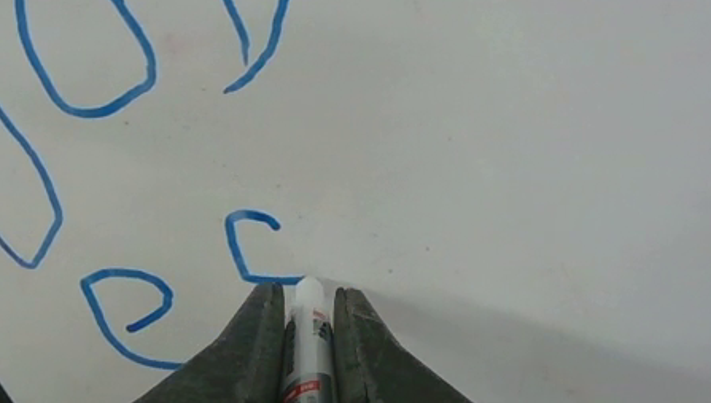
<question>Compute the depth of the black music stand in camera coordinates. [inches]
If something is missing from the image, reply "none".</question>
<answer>none</answer>
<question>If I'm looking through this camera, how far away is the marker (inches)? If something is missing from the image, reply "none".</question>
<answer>4.3 inches</answer>
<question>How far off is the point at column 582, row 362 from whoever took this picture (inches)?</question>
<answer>7.5 inches</answer>
